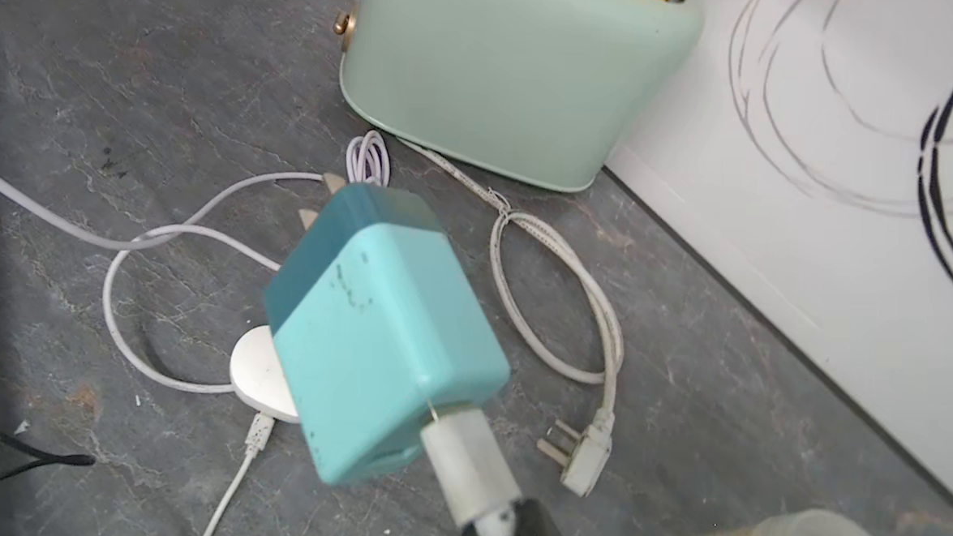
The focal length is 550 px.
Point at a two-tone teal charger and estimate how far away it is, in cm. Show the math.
Position in the image: (384, 338)
Endpoints: (316, 220), (420, 430)
Size in the image = √((420 - 316)² + (430 - 220)²) = 234 px
True size ≈ 4.3 cm
Depth = focal length · true size / size in the image = 550 · 4.3 / 234 = 10.1 cm
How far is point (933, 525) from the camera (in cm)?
41.1
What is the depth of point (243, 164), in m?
0.39
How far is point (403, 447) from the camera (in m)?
0.10
